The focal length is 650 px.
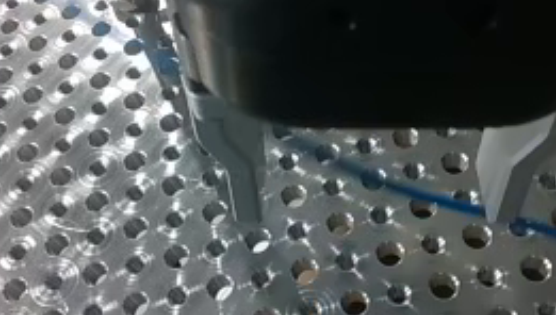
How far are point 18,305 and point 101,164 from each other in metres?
0.058

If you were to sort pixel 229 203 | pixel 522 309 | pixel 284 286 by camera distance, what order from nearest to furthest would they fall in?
1. pixel 522 309
2. pixel 284 286
3. pixel 229 203

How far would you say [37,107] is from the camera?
272 mm

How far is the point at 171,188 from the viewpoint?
9.45 inches

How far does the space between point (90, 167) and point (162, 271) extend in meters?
0.056

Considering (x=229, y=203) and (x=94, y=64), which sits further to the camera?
(x=94, y=64)

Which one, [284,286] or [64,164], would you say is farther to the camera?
[64,164]

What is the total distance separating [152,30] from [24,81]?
57 mm

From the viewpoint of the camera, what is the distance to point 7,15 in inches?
11.95

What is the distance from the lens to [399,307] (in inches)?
7.74

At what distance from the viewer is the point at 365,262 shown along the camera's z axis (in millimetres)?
207

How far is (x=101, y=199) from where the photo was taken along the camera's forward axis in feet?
0.802

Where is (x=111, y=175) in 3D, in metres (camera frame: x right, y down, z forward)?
(-0.062, 0.007, 0.246)

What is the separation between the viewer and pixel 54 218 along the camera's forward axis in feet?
0.793

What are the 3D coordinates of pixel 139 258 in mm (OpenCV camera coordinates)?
(-48, 35, 226)

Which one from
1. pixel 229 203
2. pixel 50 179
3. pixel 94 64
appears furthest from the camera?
pixel 94 64

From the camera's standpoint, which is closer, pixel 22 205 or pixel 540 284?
pixel 540 284

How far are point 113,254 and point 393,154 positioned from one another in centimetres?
10.3

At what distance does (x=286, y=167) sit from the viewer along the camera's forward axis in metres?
0.235

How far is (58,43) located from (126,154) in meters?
0.071

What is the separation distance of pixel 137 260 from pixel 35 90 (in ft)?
0.318

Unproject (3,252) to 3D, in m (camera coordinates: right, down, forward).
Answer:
(-0.098, 0.034, 0.238)

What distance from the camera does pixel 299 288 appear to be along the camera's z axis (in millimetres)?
207
